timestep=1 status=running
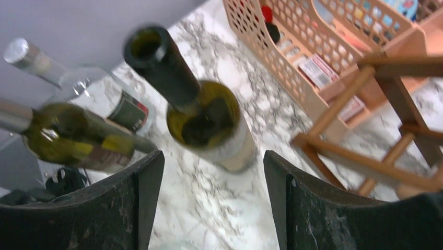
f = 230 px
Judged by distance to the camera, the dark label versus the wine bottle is farther.
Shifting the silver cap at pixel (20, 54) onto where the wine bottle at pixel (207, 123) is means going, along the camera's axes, 0.207 m to the right, 0.077 m down and 0.048 m back.
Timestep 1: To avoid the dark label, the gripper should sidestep right.
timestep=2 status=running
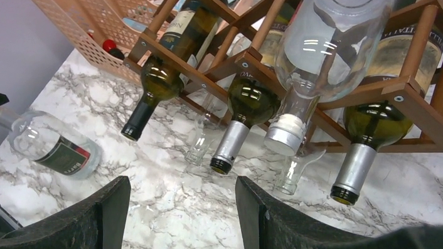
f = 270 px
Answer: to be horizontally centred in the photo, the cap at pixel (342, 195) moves left.
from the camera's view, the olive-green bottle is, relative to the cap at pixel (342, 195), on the left.
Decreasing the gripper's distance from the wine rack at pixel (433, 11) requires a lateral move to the right.
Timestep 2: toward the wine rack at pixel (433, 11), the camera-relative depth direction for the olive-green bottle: closer
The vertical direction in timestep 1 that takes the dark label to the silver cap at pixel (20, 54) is up.
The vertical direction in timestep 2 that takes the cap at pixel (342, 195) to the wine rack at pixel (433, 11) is up.
